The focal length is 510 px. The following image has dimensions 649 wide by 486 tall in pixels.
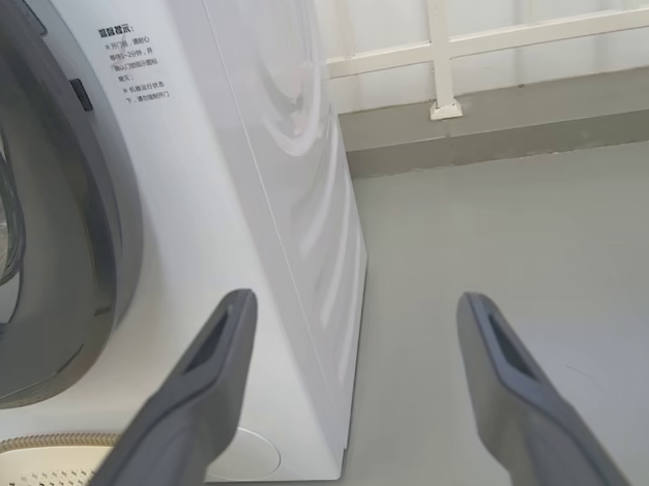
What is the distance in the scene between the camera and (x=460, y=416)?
580mm

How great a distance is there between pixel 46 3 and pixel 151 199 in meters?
0.133

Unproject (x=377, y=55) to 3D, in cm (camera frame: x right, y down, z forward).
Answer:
(10.6, -37.9, 99.1)

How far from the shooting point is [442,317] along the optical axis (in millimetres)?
717

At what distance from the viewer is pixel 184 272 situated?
0.387m

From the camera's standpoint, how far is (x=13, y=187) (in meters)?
0.315

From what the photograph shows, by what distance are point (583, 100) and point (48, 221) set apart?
1024 mm

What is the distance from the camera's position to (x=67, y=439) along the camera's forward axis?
0.518m

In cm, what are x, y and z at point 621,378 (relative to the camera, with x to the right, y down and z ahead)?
(34.0, 15.6, 56.8)

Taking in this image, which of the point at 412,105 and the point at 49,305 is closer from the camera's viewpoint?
the point at 49,305

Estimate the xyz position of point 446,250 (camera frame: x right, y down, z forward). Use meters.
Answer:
(0.206, 0.012, 0.844)

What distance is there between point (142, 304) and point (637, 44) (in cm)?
111.7

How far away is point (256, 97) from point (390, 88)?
0.756 m

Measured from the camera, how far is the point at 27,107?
27.5 centimetres

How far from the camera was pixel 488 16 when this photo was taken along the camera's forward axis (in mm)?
975

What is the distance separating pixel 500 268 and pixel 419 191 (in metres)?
0.303

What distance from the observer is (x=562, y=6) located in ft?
3.143

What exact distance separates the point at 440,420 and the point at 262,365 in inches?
10.17

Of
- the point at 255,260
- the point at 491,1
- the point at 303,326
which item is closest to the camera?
the point at 255,260

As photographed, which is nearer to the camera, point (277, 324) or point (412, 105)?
point (277, 324)

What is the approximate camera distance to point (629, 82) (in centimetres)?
103.0

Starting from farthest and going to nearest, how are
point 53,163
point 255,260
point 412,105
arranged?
1. point 412,105
2. point 255,260
3. point 53,163

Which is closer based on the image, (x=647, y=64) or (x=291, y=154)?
(x=291, y=154)
